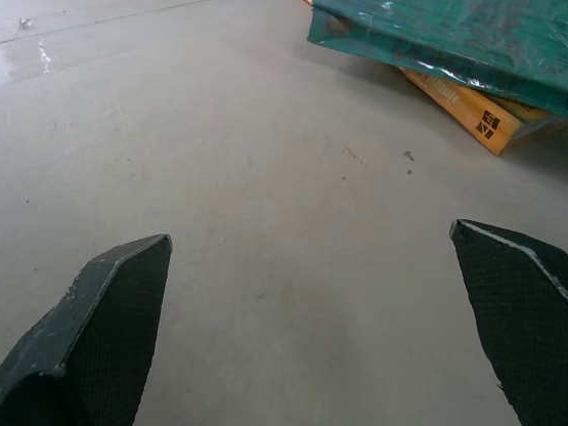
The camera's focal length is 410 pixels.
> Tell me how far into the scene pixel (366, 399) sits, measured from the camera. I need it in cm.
13.1
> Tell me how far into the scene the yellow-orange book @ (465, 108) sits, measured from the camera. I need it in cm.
25.1
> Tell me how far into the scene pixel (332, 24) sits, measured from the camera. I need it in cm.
23.6
